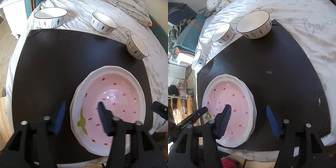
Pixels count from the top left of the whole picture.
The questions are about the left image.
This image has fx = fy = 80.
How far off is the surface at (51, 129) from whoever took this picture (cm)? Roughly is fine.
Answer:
6 cm
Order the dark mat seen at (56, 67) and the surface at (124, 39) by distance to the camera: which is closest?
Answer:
the dark mat seen at (56, 67)
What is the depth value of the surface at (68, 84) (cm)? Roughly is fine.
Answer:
18 cm
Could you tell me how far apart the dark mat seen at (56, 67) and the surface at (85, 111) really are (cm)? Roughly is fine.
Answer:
12 cm
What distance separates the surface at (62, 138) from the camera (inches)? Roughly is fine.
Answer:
6 in
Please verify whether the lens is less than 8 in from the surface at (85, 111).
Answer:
yes
